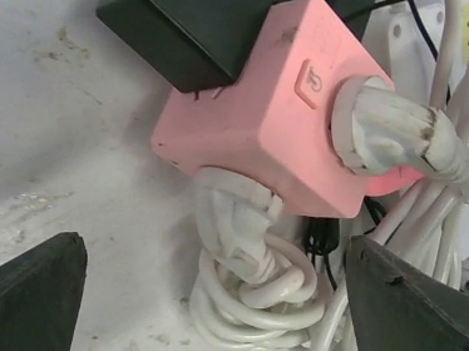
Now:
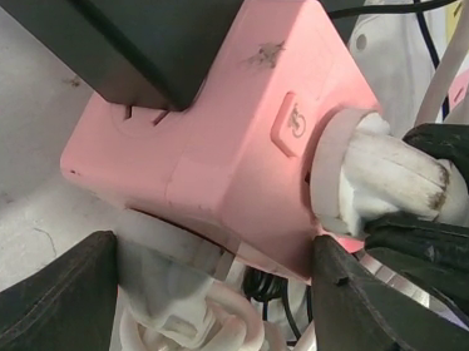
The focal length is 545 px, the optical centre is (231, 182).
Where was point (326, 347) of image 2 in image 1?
on the gripper
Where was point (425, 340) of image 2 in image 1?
on the gripper
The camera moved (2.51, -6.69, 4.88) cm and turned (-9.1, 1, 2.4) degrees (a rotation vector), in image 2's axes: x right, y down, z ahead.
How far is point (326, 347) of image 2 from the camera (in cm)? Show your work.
Same point in image 1: it moves with the camera, so can't triangulate
Estimated depth ≈ 11.6 cm
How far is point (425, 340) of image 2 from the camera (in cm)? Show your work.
Same point in image 1: it moves with the camera, so can't triangulate
Estimated depth ≈ 7.6 cm
